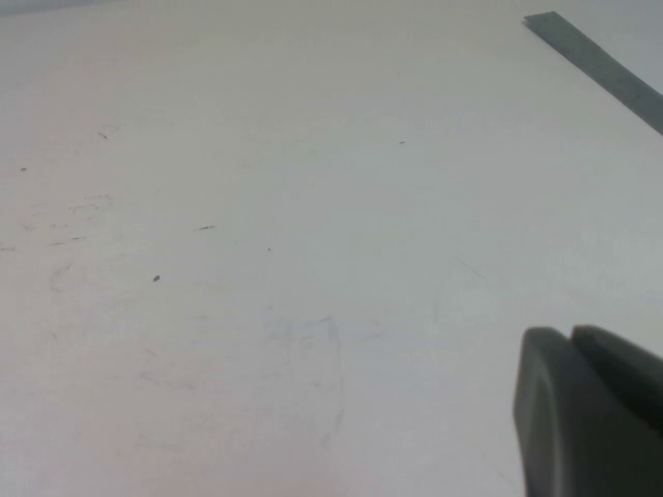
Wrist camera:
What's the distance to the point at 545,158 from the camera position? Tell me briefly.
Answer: 44.2cm, roughly.
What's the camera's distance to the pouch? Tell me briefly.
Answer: I can't see the pouch here.
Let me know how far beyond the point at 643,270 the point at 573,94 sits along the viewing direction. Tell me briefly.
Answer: The gap is 14.3cm.
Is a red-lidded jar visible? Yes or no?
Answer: no
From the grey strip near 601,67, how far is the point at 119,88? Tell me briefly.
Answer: Roughly 41.5cm.
